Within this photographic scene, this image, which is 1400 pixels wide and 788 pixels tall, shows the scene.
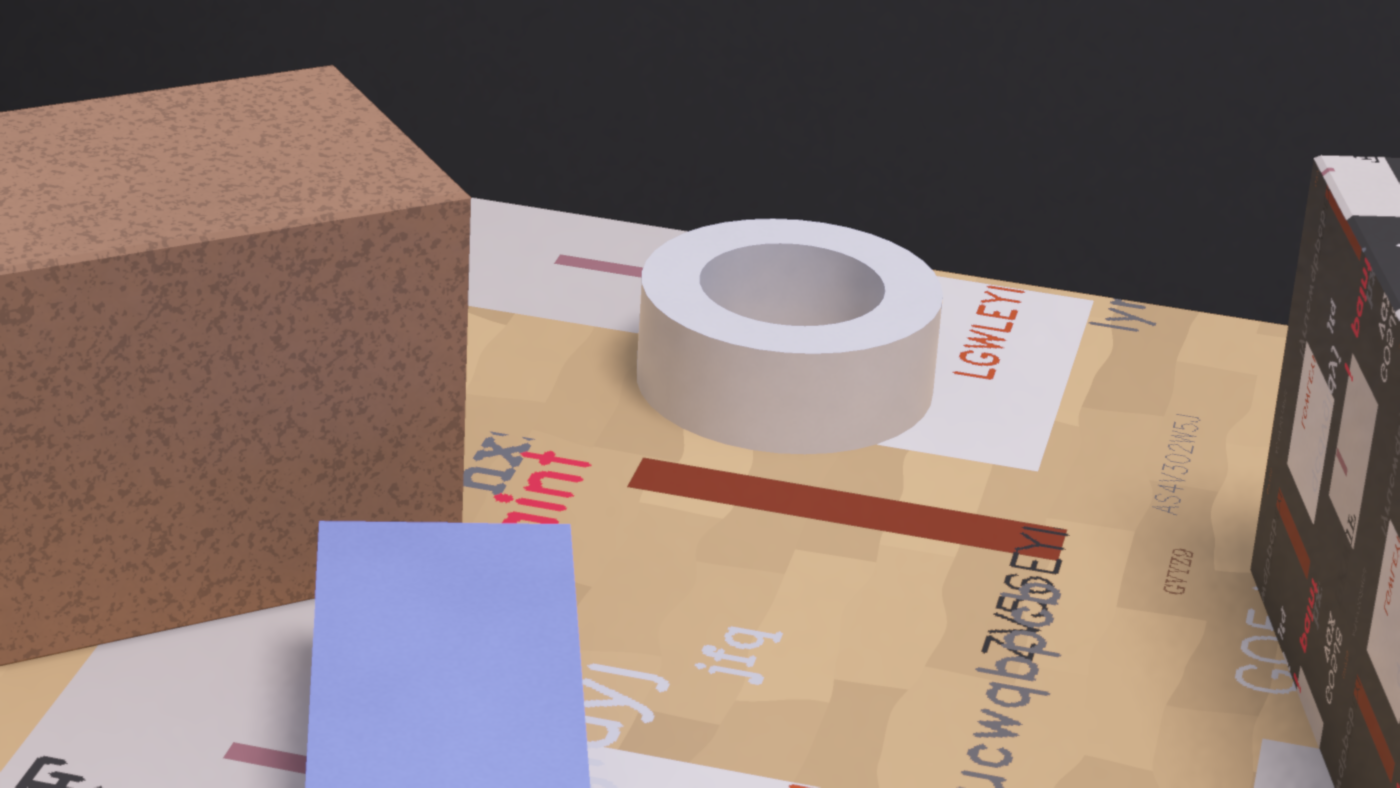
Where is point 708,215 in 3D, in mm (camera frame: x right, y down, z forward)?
(2, -46, 879)

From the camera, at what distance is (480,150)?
2.908 feet

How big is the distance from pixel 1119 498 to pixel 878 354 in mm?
46

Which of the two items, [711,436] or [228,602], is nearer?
[228,602]

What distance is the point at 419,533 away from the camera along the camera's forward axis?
19.29 inches

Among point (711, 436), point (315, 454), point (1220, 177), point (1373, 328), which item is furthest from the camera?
point (1220, 177)

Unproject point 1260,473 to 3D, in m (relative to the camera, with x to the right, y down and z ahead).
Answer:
(0.094, 0.013, 0.569)

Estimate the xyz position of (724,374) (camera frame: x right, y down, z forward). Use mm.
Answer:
(4, -3, 562)

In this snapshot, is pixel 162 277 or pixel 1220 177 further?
pixel 1220 177

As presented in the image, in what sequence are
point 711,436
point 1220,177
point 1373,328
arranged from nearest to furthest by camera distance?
point 1373,328
point 711,436
point 1220,177

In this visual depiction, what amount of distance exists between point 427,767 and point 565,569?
0.176ft

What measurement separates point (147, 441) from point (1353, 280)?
175 millimetres

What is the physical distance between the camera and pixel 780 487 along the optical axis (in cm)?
55.6

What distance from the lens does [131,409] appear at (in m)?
0.486

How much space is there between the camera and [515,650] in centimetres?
46.4

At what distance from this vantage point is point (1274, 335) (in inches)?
24.23

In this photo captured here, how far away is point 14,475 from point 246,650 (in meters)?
0.046

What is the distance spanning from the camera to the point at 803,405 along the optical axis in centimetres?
56.2

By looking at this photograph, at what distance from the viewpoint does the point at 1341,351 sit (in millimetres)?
488

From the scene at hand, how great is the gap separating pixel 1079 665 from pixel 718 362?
3.41 inches

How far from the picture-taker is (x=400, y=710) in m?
0.449

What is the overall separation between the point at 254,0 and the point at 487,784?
48.1 centimetres
